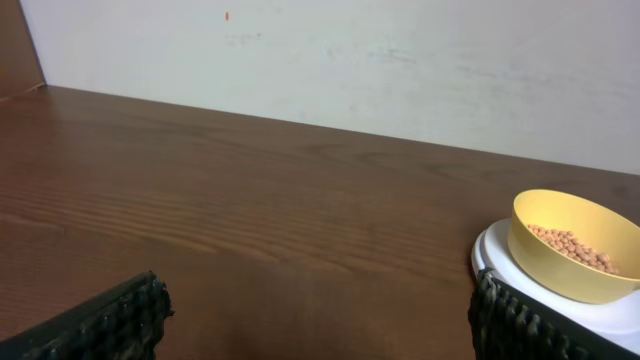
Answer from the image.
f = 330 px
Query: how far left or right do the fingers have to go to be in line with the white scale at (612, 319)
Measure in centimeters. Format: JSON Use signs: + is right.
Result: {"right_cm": 23.5}
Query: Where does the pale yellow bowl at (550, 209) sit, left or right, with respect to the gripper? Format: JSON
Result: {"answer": "right"}
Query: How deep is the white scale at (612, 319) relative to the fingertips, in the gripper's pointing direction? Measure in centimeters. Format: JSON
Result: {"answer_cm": 11.5}
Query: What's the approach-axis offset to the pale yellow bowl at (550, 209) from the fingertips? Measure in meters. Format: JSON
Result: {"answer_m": 0.218}
